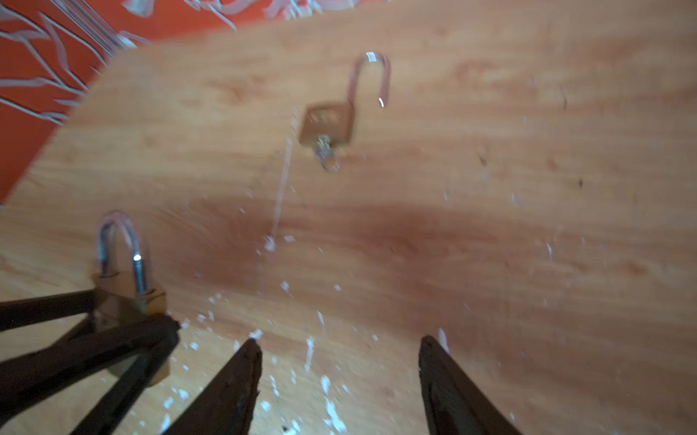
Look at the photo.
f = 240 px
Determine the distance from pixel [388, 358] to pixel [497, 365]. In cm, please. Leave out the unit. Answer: 7.2
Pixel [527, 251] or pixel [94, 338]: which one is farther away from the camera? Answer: pixel [527, 251]
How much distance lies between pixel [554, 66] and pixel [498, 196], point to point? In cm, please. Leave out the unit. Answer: 14.7
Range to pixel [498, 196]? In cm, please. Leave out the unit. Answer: 20.7
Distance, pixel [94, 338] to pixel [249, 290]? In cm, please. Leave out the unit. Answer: 15.1
